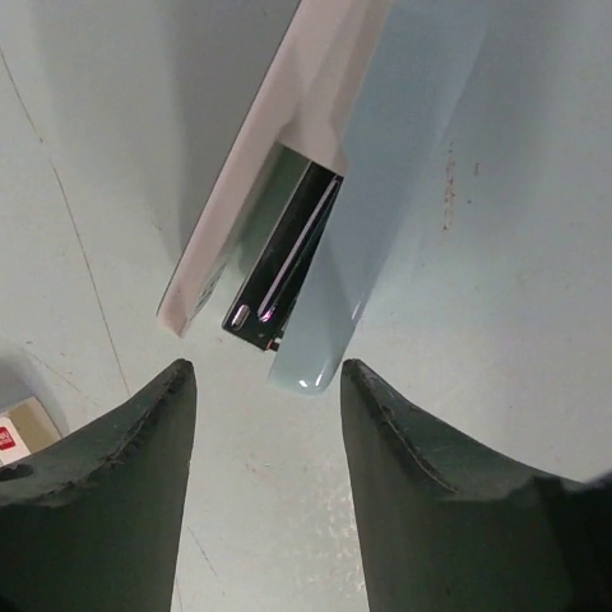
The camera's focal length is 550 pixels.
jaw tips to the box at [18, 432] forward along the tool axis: 0.7 cm
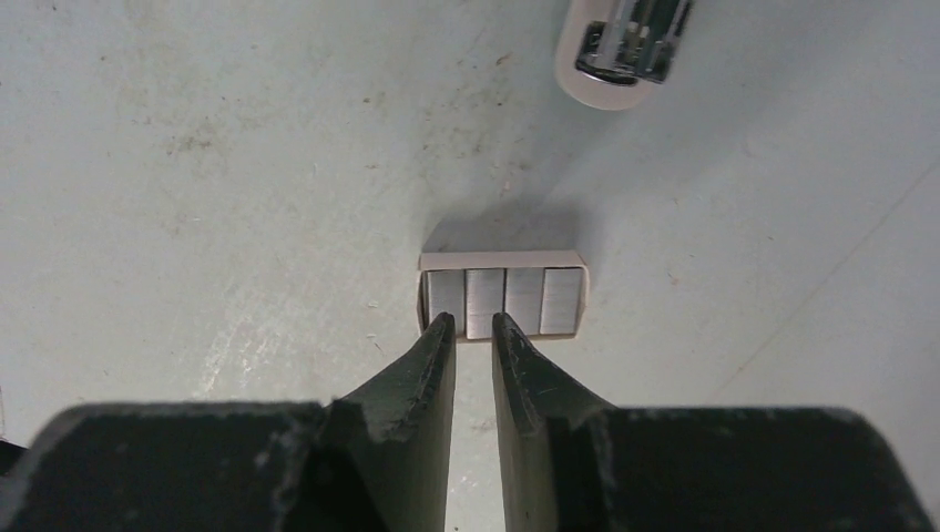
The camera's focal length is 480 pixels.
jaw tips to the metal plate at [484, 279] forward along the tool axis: 1.7 cm
